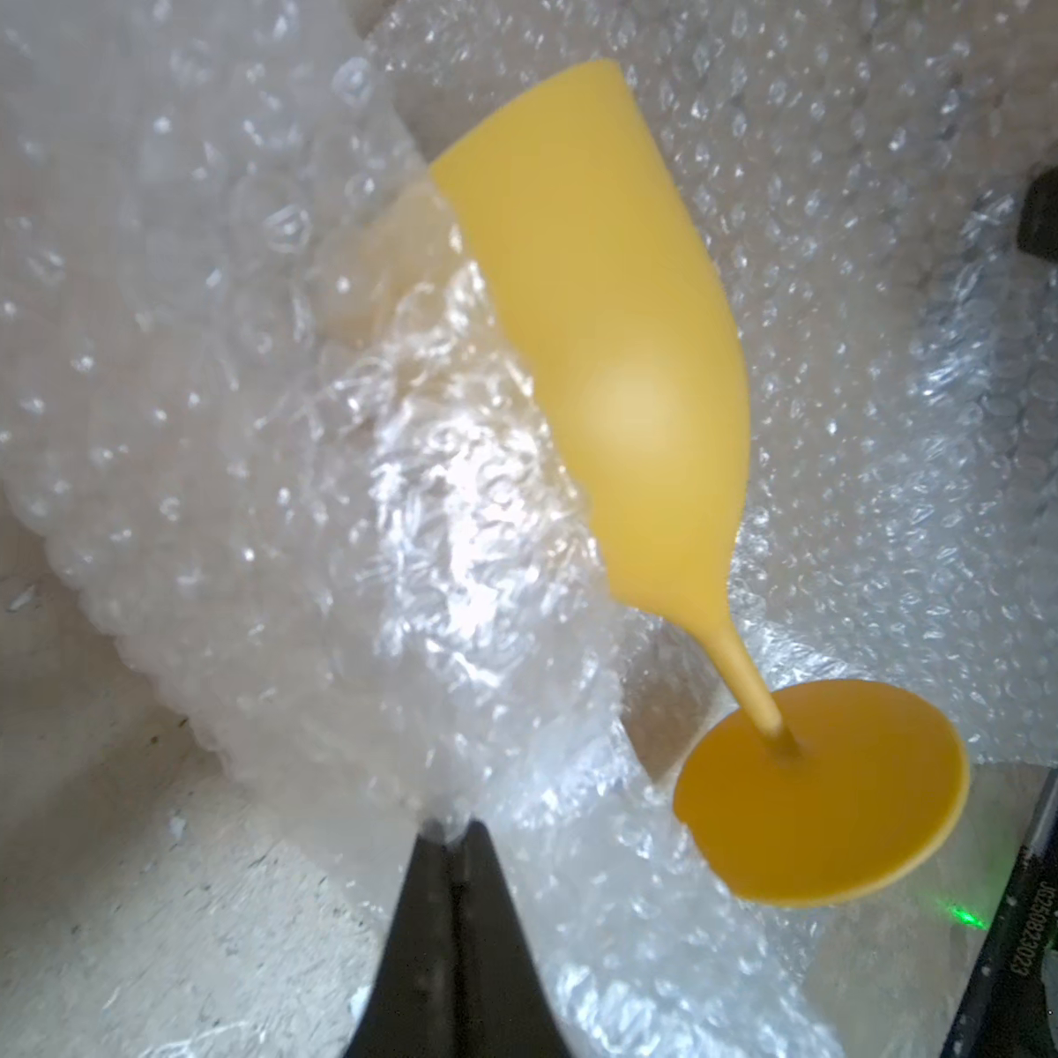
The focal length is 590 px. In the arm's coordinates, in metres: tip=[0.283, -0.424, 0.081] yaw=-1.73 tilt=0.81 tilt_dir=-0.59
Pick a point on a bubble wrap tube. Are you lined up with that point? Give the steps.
Bubble wrap tube: at (940, 431)
Going straight down, the gripper lands at: (349, 791)
Error right in the picture ≈ 0.135 m
Error up in the picture ≈ 0.086 m
Picture right, in the arm's axes = (cos(yaw), sin(yaw)) = (cos(-1.73), sin(-1.73)) = (-0.159, -0.987)
Picture up, in the arm's axes = (-sin(yaw), cos(yaw)) = (0.987, -0.159)
Move = error right × picture right + error up × picture up = 0.135 × (-0.159, -0.987) + 0.086 × (0.987, -0.159) = (0.063, -0.147) m
Target = tip + move = (0.283, -0.424) + (0.063, -0.147) = (0.346, -0.571) m
Distance to move = √(0.063² + (-0.147)²) = 0.160 m
Lined up (within 0.02 m)? 0.160 ≥ 0.02, so no
